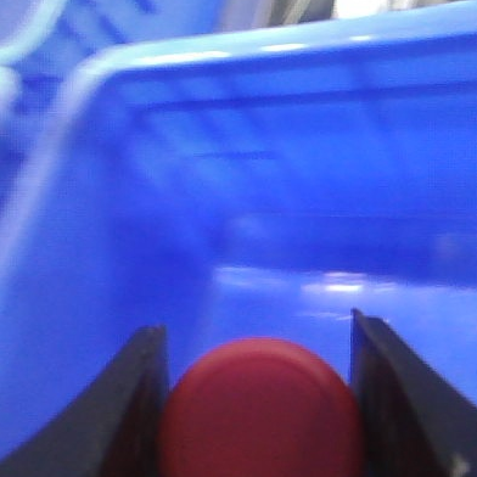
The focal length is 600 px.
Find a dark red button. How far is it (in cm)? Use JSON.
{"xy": [261, 430], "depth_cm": 9.9}
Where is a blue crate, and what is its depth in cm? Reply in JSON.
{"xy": [426, 168], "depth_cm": 30.8}
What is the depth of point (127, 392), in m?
0.09
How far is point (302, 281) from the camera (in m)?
0.38
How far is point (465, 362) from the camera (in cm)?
31.7
